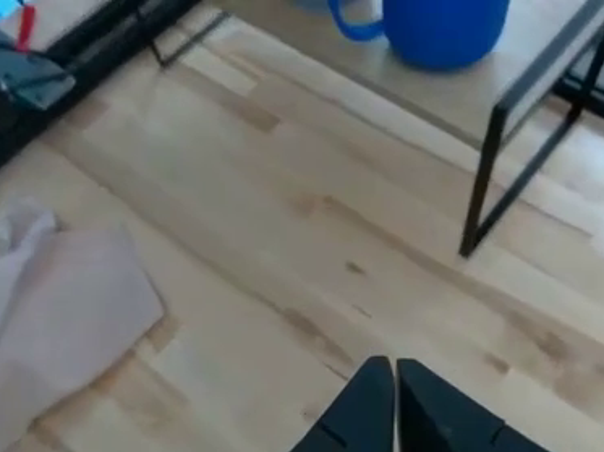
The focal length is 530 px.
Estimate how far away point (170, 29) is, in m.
0.60
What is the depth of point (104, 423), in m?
0.42
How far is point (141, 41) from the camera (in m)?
0.59
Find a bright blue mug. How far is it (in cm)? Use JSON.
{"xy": [442, 31], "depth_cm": 32.8}
